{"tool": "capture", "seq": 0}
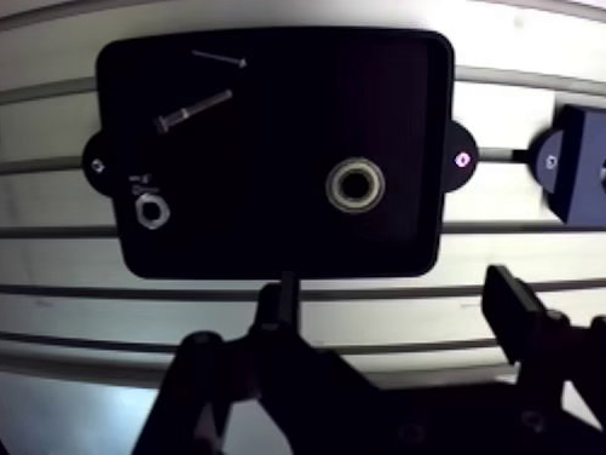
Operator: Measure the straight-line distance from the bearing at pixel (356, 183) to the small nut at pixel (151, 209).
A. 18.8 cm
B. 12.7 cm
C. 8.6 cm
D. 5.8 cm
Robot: B.
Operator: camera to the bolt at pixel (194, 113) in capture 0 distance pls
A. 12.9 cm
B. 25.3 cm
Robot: B.
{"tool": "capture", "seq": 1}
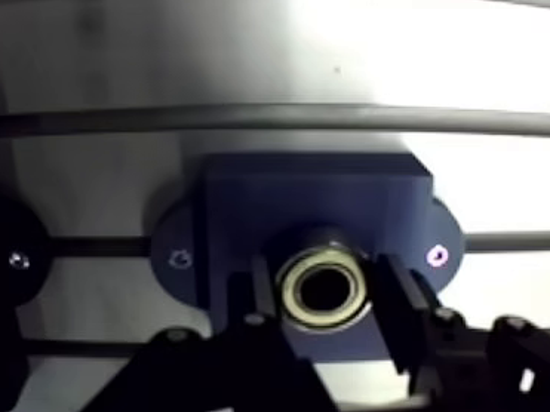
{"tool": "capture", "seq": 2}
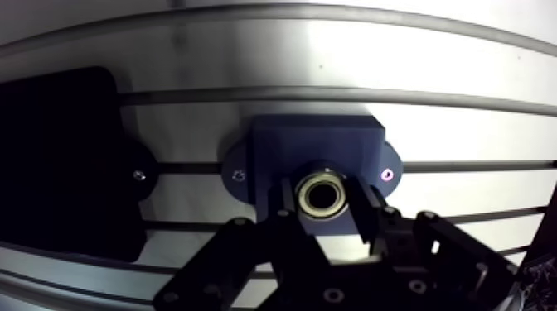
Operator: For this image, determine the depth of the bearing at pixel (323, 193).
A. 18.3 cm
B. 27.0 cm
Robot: A.
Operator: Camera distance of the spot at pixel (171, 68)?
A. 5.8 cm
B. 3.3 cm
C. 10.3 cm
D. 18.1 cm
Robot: D.
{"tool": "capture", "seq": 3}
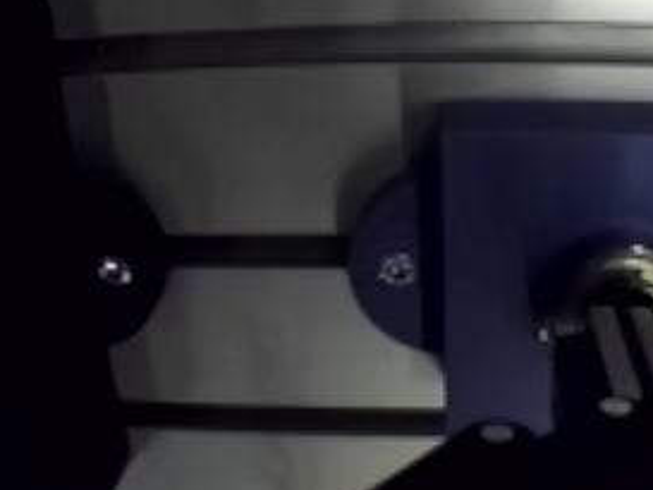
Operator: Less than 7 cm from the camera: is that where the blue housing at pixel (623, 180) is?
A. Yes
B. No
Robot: B.
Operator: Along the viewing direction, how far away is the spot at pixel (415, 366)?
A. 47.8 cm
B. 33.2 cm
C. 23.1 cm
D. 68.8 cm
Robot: C.
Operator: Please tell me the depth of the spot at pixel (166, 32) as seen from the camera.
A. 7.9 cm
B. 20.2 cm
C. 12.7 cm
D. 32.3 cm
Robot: B.
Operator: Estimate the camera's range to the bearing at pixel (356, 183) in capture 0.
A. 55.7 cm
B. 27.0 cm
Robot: B.
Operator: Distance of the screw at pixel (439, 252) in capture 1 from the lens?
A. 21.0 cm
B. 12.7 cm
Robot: A.
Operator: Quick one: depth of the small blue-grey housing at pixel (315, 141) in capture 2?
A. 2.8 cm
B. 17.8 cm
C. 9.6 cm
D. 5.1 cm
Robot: B.
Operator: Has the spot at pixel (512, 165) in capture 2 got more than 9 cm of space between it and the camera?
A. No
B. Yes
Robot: B.
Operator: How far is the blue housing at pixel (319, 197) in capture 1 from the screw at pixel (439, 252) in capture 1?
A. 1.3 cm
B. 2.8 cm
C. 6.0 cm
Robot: C.
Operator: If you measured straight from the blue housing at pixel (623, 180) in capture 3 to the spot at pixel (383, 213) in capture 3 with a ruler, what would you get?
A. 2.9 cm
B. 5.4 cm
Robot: B.
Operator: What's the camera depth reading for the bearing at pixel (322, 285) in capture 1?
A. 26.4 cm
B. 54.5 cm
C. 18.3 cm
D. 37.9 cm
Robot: C.
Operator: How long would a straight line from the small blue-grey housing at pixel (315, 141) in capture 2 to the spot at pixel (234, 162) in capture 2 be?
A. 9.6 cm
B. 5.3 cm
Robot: B.
